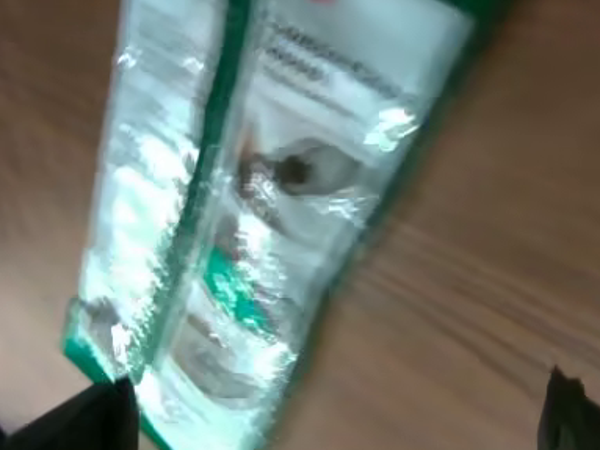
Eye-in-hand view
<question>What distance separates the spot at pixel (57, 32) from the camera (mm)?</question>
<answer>264 mm</answer>
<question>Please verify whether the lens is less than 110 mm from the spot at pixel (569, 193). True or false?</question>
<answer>false</answer>
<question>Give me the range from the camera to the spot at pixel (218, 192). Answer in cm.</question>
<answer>22.2 cm</answer>
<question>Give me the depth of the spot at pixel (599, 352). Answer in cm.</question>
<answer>14.7 cm</answer>
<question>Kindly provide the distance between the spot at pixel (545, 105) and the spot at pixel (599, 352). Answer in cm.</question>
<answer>7.5 cm</answer>
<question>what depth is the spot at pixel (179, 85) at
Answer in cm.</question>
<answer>22.0 cm</answer>
